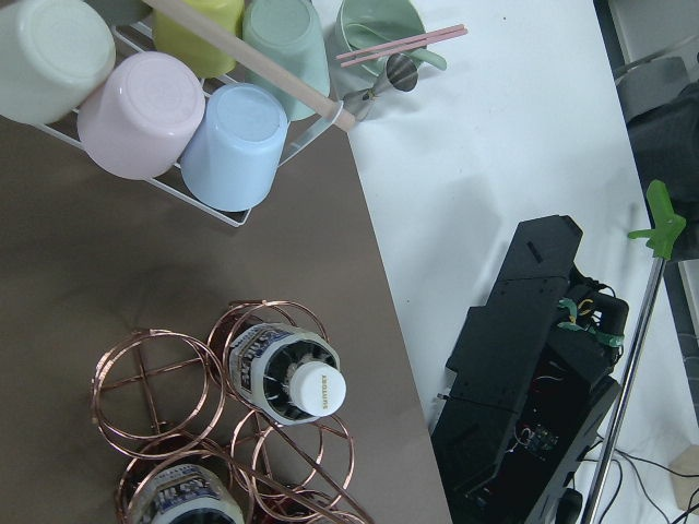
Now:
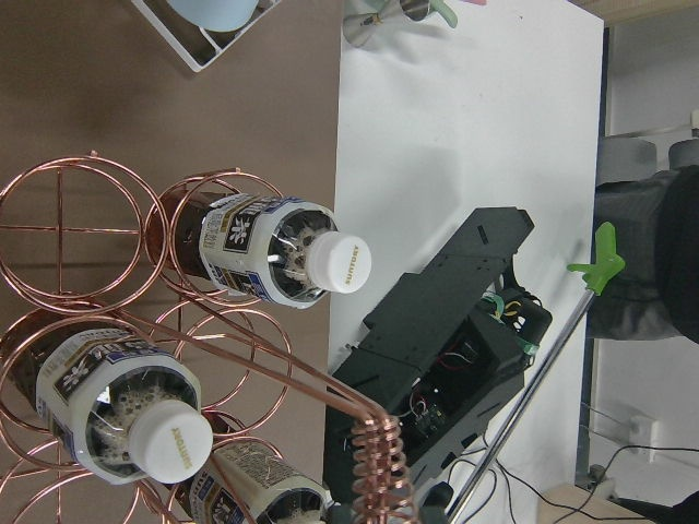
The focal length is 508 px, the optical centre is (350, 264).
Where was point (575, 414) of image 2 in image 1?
[680, 374]
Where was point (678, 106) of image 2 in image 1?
out of view
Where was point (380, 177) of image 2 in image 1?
[420, 228]
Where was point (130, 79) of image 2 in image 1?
[186, 258]
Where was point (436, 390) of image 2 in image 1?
[535, 409]
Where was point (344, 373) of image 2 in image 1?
[445, 427]
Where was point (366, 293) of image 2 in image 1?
[441, 339]
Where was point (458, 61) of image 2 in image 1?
[458, 89]
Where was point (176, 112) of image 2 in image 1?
[231, 269]
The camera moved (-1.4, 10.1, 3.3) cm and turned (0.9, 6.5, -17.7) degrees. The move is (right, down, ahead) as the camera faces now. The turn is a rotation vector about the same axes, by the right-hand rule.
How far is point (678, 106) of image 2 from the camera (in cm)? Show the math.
Match in image 1: out of view, so can't triangulate
Depth ~ 196.6 cm
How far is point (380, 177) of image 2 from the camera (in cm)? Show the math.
Match in image 1: (420, 228)
Lens distortion: small
Corrected for the turn = (420, 228) rotated by (-0.9, -6.5, 17.7) degrees = (369, 250)
Disparity in y = 250 - 177 = 73 px
Pixels from centre = 250 - 264 = -14 px
Depth = (focal length * move down - pixels from centre * move ahead) / disparity = (508 * 10.1 - (-14) * 3.3) / 73 = (5130.8 - (-46.2)) / 73 = 5177 / 73 = 70.9 cm
